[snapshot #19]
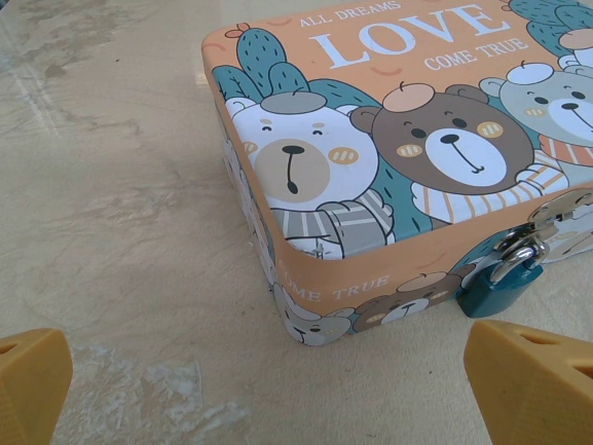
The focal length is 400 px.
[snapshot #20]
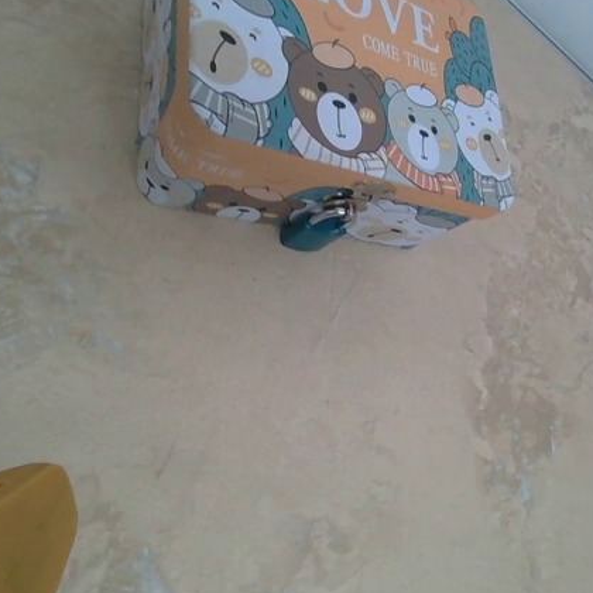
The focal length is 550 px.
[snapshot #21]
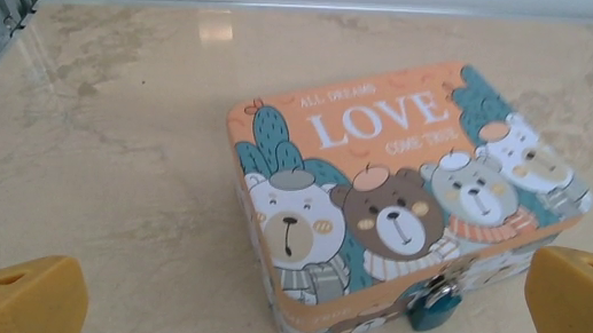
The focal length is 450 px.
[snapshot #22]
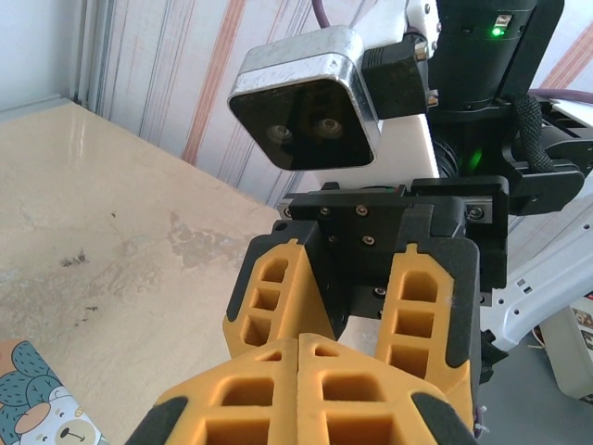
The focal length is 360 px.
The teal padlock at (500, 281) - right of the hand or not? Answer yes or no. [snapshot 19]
yes
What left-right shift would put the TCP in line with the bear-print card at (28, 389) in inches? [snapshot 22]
left 7.5 inches
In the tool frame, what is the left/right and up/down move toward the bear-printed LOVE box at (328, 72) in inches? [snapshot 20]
left 0.2 inches, up 2.0 inches
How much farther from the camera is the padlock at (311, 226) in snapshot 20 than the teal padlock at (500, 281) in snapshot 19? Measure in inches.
4.6 inches
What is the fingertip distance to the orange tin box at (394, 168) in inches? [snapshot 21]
approx. 6.2 inches
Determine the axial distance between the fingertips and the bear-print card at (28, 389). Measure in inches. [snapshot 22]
approx. 4.2 inches
